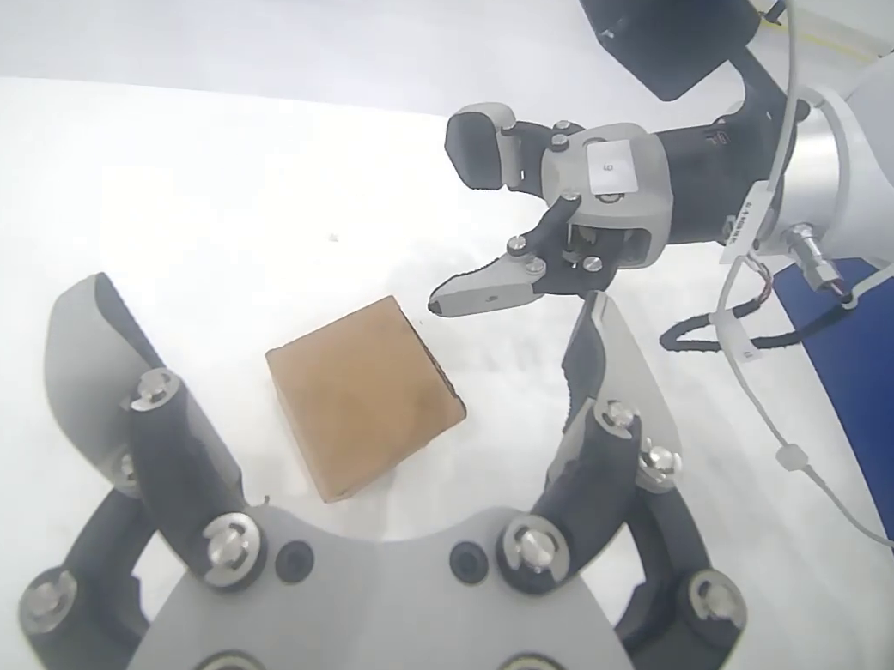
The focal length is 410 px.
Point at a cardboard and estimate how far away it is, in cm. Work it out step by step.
Pixel: (362, 392)
Endpoints: (292, 431), (436, 364)
Apparent size = sqrt((436 - 292)**2 + (431 - 364)**2) = 159 px
Real size ~ 8.2 cm
Depth = focal length * real size / apparent size = 410 * 8.2 / 159 = 21.1 cm
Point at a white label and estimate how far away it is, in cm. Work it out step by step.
Pixel: (611, 163)
Endpoints: (588, 169), (634, 165)
Apparent size = sqrt((634 - 588)**2 + (169 - 165)**2) = 46 px
Real size ~ 2.0 cm
Depth = focal length * real size / apparent size = 410 * 2.0 / 46 = 17.8 cm
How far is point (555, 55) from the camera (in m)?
1.973
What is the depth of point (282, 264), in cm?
34.0
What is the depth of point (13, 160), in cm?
34.3
